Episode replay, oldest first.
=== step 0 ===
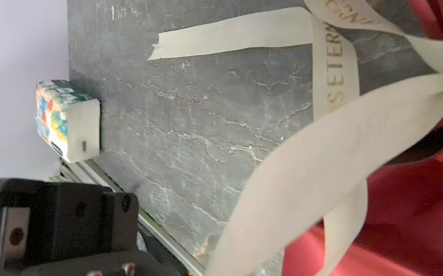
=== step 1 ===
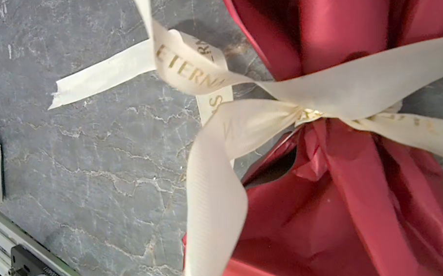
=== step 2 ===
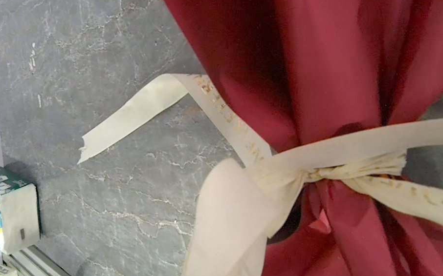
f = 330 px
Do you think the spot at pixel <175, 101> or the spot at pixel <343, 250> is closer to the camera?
spot at pixel <343, 250>
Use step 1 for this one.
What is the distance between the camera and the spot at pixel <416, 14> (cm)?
13.5
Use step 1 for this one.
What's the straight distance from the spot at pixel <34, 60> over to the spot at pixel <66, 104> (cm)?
7.3
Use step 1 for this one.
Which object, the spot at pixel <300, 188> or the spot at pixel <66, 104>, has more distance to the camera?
spot at pixel <66, 104>
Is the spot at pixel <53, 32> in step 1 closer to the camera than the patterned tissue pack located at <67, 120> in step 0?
Yes
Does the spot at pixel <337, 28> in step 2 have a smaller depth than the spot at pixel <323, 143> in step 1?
Yes
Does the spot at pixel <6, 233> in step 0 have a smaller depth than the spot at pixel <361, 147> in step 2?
Yes
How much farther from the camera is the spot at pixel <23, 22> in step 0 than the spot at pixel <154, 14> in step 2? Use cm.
25.1
